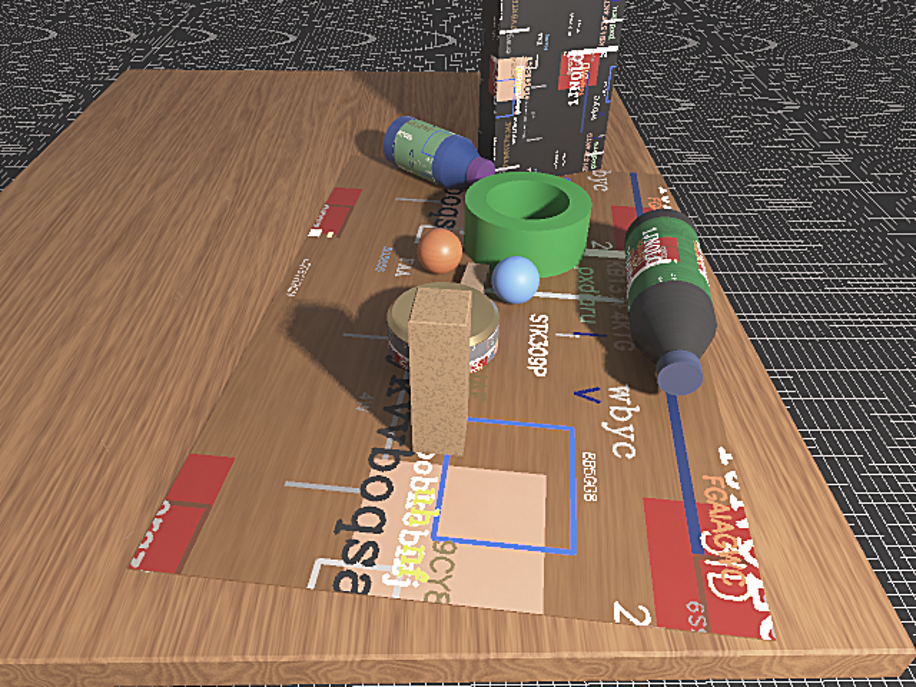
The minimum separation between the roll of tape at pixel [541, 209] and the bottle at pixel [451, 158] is 0.034 meters.
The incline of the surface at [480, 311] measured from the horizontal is 0 deg.
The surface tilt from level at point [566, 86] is 90 deg.
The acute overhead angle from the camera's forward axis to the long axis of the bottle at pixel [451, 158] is 48 deg.
